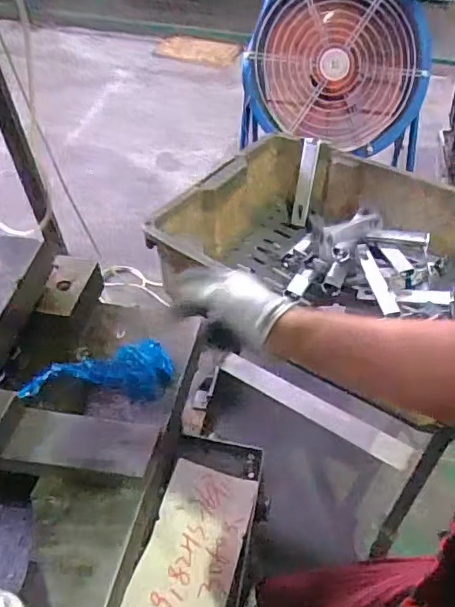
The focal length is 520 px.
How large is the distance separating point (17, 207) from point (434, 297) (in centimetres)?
159.2

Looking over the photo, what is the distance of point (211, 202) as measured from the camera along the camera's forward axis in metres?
0.869

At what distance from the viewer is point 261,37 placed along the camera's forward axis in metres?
1.246

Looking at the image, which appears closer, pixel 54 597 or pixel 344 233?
pixel 54 597

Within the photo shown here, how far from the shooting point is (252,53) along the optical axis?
4.132ft

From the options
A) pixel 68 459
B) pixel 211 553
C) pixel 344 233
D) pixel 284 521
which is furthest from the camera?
pixel 284 521

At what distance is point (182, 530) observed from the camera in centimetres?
55.2

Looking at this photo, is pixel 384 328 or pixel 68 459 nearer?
pixel 384 328

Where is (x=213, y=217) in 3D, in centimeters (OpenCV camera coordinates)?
(-1.5, -14.5, 88.7)

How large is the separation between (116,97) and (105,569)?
8.130ft

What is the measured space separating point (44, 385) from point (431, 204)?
2.238 feet

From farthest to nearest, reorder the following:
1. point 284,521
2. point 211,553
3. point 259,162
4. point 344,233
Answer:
1. point 284,521
2. point 259,162
3. point 344,233
4. point 211,553

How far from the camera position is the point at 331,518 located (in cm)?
124.7

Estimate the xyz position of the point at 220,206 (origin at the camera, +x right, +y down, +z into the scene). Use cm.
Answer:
(-0.4, -16.4, 89.2)

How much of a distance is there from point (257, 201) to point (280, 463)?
2.284ft

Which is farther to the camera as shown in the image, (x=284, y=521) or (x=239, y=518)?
(x=284, y=521)

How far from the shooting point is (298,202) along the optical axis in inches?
38.42

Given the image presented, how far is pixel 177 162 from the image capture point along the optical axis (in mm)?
2173

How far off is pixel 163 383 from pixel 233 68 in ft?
7.935

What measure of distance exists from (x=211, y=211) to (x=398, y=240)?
0.331 meters

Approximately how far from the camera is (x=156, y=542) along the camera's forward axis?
53.5 cm

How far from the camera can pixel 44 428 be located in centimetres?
50.0

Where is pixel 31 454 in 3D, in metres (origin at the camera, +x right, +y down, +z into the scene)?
(-0.164, 0.131, 0.484)
